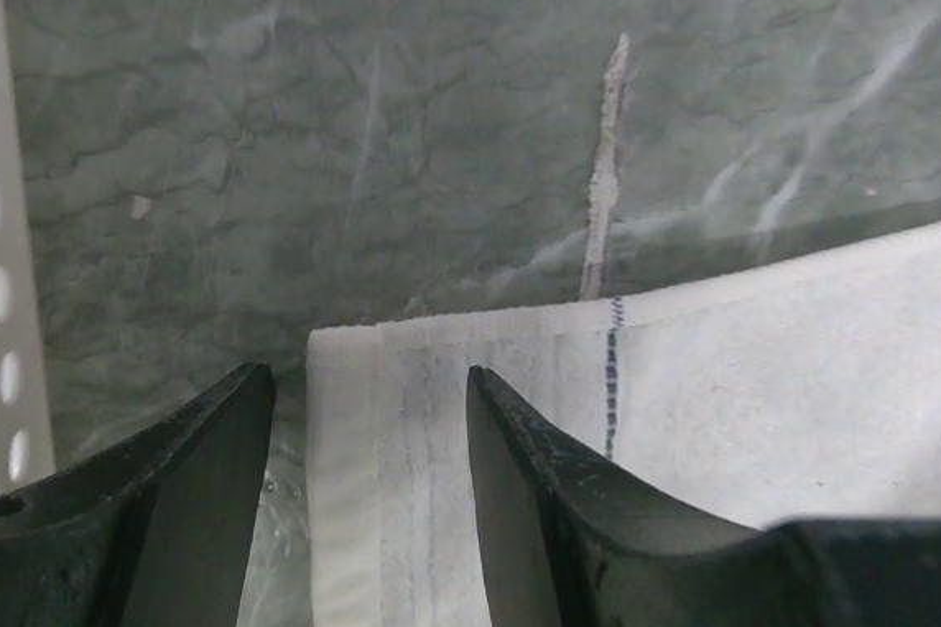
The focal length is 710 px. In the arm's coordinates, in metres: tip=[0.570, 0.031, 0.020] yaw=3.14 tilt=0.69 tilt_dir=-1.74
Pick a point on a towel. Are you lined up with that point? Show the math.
Towel: pixel (861, 379)
Spot straight below the gripper: (363, 367)
Offset right in the image ≈ 0.126 m
Offset up in the image ≈ -0.009 m
Image right, in the arm's axes = (cos(yaw), sin(yaw)) = (cos(3.14), sin(3.14)) = (-1.000, 0.002)
Image up, in the arm's axes = (-sin(yaw), cos(yaw)) = (-0.002, -1.000)
Move = offset right · image right + offset up · image up = 0.126 · (-1.000, 0.002) + (-0.009) · (-0.002, -1.000) = (-0.126, 0.009) m
New position = tip + move = (0.570, 0.031) + (-0.126, 0.009) = (0.444, 0.040) m
Distance to move = √((-0.126)² + 0.009²) = 0.126 m
Lined up (within 0.02 m)? 0.126 ≥ 0.02, so no
